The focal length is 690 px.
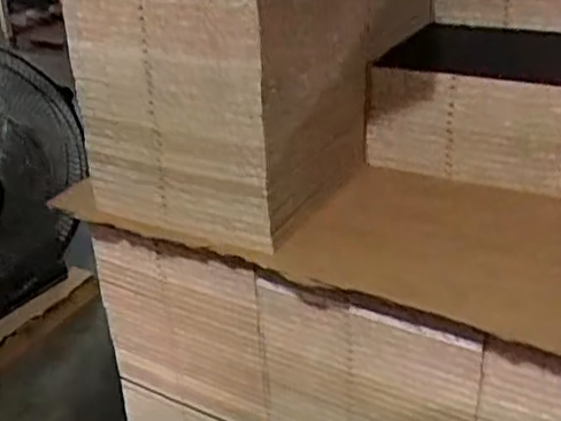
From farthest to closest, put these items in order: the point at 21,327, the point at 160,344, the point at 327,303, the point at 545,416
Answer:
the point at 21,327
the point at 160,344
the point at 327,303
the point at 545,416

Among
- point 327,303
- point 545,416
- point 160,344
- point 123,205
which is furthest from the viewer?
point 160,344

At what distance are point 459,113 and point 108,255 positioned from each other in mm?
518

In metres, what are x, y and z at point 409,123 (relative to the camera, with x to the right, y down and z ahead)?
(0.176, -0.118, 0.948)

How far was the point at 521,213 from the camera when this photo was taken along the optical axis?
0.905 meters

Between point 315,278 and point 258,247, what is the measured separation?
9.5 centimetres

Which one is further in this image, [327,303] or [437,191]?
[437,191]

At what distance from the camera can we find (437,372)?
0.765 meters

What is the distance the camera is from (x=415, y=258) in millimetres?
797

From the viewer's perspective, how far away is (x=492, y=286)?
0.759 metres

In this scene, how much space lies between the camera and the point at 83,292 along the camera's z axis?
2527mm

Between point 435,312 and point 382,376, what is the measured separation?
0.142 m

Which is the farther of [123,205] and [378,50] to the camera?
[378,50]

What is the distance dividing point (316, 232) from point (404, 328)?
0.168 meters

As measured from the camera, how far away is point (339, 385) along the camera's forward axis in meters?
0.863

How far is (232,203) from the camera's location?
2.680ft

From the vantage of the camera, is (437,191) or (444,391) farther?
(437,191)

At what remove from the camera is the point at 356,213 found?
0.876 meters

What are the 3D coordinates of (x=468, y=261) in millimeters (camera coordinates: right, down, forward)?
(214, 58, 802)

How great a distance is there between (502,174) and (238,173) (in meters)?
0.364

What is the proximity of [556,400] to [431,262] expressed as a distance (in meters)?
0.187

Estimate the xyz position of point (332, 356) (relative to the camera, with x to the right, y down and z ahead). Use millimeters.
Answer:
(63, 175, 844)

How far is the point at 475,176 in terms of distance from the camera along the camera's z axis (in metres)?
0.942
